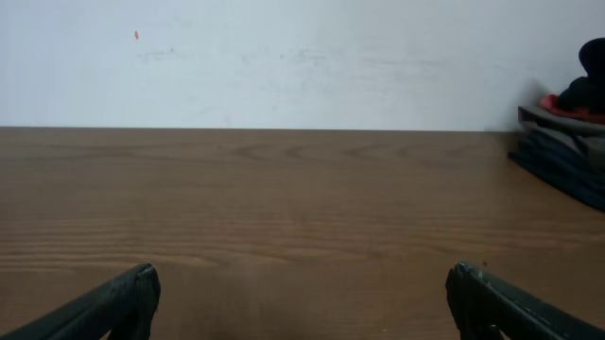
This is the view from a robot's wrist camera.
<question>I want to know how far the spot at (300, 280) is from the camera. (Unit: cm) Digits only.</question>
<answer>30.3</answer>
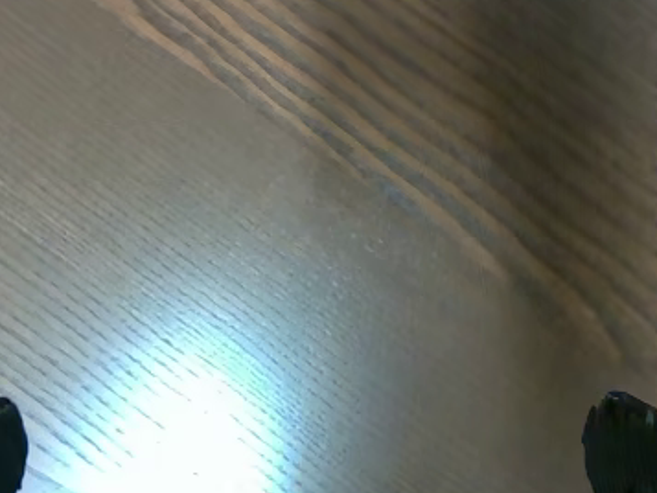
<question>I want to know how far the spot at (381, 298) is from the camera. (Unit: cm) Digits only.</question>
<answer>26.8</answer>
